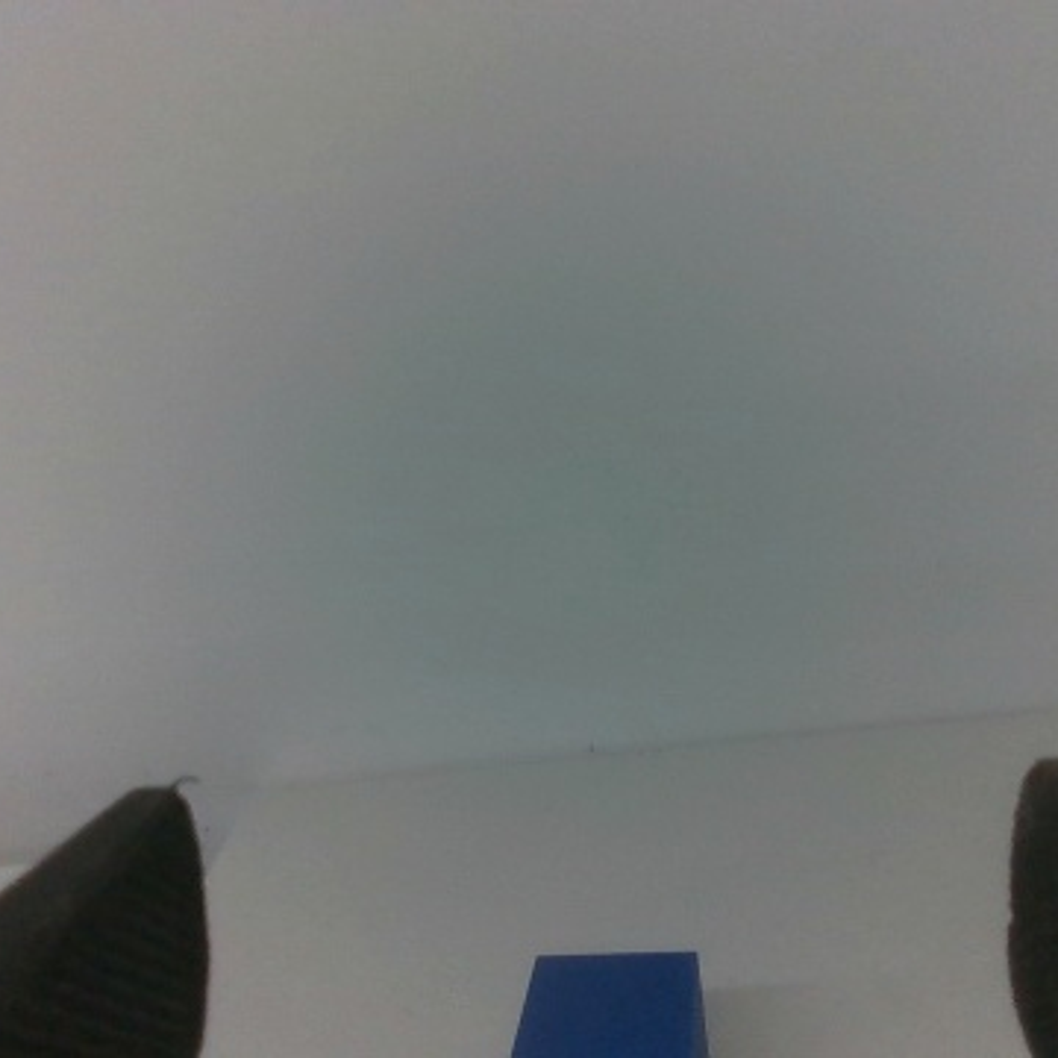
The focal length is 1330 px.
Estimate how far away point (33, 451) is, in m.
0.619
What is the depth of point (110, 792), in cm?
67.6
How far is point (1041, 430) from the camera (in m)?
0.605
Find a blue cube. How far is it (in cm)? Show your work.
Position in the image: (612, 1009)
Endpoints: (524, 1005), (700, 1005)
Size in the image = 700 - 524 = 176 px
True size ~ 5.1 cm
Depth = focal length * true size / size in the image = 1330 * 5.1 / 176 = 38.5 cm
